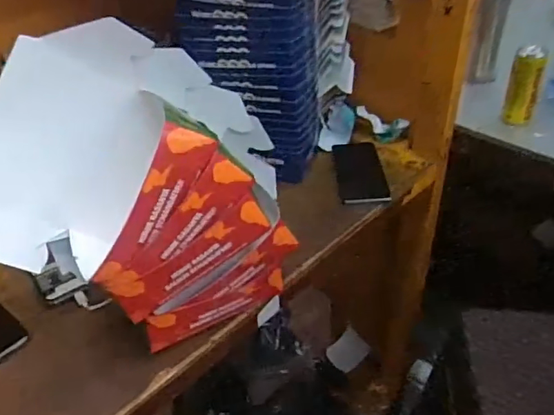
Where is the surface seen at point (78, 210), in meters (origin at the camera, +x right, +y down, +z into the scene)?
(-0.222, 0.003, 0.574)

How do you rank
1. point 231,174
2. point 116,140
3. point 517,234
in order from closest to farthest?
point 231,174, point 116,140, point 517,234

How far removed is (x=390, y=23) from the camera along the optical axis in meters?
0.86

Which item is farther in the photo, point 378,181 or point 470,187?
point 470,187

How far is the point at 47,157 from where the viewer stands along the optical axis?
1.797 ft

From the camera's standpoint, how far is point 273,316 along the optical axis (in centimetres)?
106.1

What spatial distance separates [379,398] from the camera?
1244 mm

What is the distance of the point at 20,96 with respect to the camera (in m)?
0.52

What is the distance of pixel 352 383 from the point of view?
1292 mm

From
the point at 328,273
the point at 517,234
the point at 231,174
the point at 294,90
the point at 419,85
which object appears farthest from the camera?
the point at 328,273

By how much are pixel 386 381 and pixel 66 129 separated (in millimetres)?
950

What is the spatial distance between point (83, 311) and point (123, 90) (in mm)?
277

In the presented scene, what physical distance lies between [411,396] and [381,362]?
9.5 cm

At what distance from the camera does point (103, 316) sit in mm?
632

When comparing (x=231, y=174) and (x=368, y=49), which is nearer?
(x=231, y=174)

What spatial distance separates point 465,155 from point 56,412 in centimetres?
95.9

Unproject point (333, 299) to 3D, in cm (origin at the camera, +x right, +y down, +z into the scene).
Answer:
(13.7, 22.5, 128.9)

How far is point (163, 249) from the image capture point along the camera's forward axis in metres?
0.51

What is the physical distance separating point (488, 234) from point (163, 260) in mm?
829

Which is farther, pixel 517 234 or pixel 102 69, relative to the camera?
pixel 517 234

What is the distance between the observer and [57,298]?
0.65 metres

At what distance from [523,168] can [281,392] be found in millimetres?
659

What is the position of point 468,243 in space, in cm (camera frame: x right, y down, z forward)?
(43.3, 8.1, 121.6)
